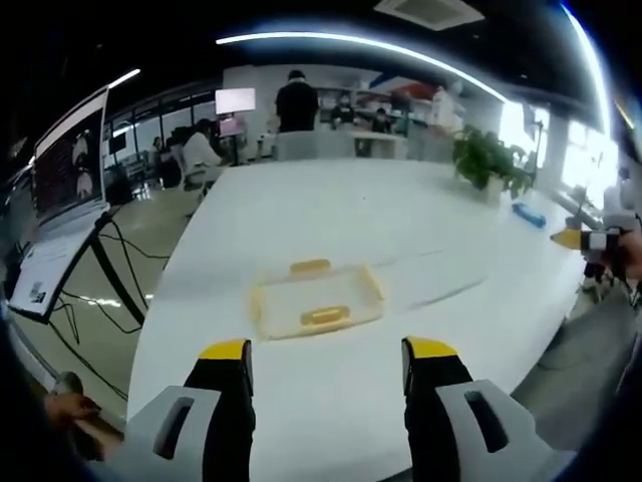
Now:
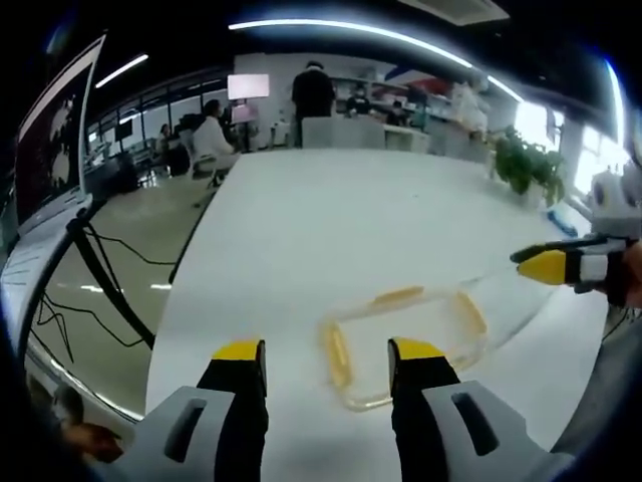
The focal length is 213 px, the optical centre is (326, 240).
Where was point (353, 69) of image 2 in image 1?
[339, 79]
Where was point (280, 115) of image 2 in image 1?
[267, 127]
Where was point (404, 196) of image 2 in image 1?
[353, 198]
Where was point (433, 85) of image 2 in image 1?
[418, 91]
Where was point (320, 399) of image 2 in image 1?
[247, 330]
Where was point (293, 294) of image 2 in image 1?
[244, 269]
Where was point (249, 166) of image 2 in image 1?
[233, 178]
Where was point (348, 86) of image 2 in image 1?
[334, 96]
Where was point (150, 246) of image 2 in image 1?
[146, 255]
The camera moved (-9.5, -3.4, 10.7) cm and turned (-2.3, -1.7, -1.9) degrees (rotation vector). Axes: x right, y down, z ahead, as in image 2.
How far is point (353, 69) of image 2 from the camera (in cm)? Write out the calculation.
Same point in image 1: (339, 79)
Lens distortion: too large to triangulate
Depth by eye ≈ 379.7 cm
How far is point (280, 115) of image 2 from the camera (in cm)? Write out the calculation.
Same point in image 1: (267, 127)
Lens distortion: too large to triangulate
Depth by eye ≈ 394.8 cm
